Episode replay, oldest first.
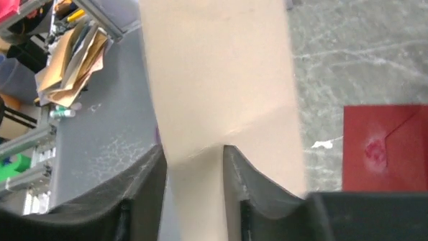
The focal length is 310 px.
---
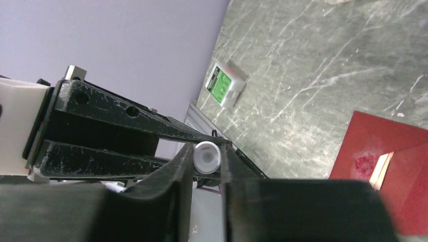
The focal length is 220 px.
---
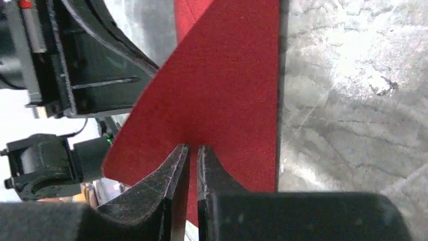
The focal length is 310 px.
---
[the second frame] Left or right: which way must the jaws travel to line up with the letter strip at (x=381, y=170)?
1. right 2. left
1
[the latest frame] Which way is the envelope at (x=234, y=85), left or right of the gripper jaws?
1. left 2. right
2
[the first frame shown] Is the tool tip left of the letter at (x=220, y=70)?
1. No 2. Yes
2
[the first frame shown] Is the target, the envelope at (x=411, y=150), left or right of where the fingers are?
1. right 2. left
1
